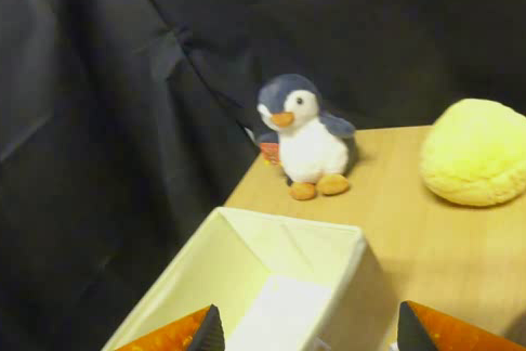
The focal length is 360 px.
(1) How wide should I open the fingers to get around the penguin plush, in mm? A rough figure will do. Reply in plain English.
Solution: 117 mm, roughly.
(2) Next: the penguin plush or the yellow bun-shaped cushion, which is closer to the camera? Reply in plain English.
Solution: The yellow bun-shaped cushion is the nearer one.
